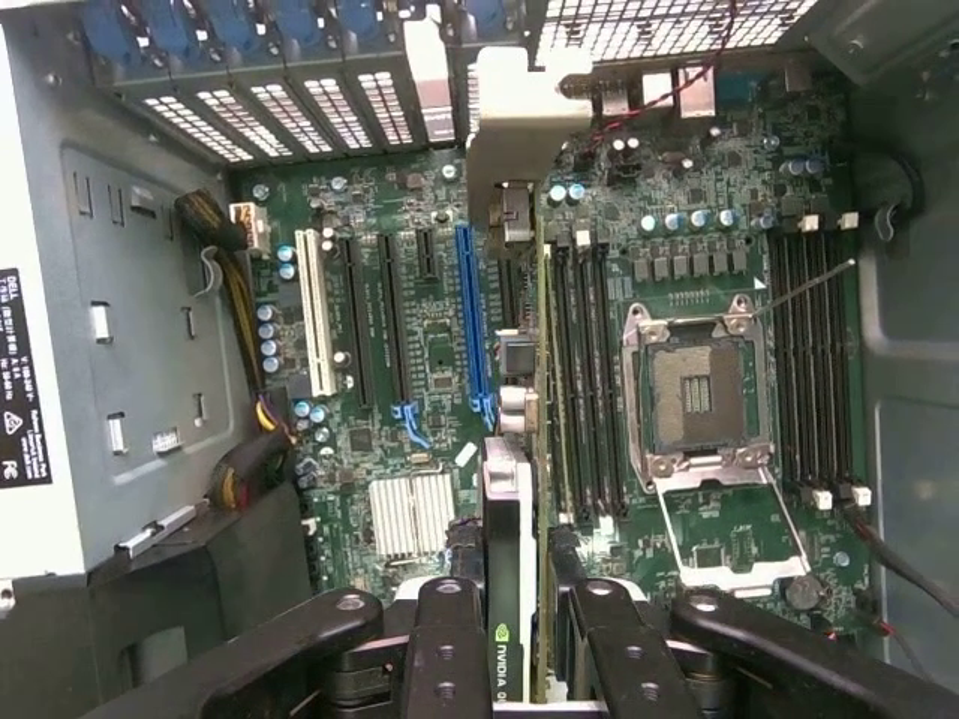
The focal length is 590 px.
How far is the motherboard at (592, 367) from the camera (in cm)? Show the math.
Physical size: about 31.3 cm
Edges: (279, 389), (858, 349)
Size in the image = sqrt((858 - 279)^2 + (389 - 349)^2) = 580 px
Depth = focal length * physical size / size in the image = 590 * 31.3 / 580 = 31.8 cm
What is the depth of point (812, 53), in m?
0.28
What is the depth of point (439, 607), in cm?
10.2
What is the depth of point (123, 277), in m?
0.21
